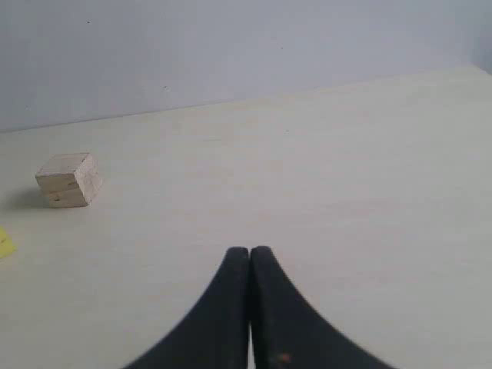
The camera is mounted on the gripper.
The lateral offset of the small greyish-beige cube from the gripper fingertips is 20.2 centimetres to the left.
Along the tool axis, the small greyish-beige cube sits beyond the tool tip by 31.5 centimetres.
